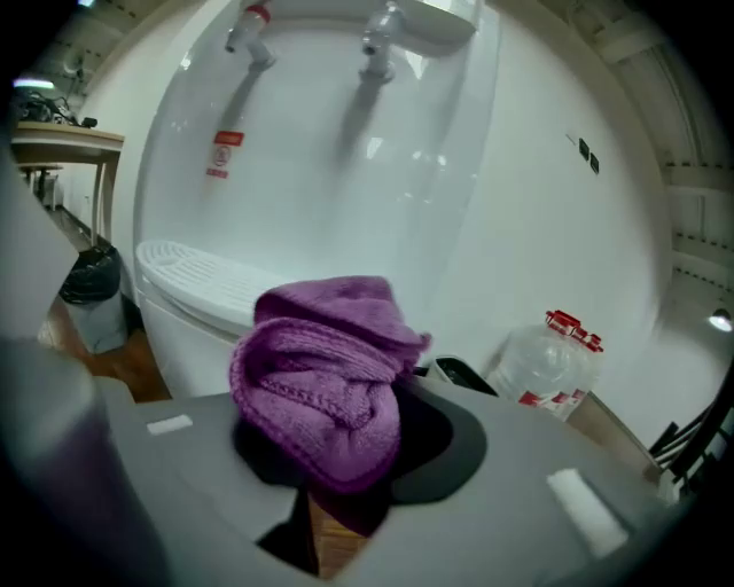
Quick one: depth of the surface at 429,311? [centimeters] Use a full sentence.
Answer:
The picture puts the surface at 429,311 at a depth of 55.7 centimetres.
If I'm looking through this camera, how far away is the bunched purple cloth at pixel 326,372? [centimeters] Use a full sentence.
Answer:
The estimated depth of the bunched purple cloth at pixel 326,372 from the camera is 7.7 centimetres.
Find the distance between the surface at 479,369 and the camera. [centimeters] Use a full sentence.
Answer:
The camera is separated from the surface at 479,369 by 63.3 centimetres.
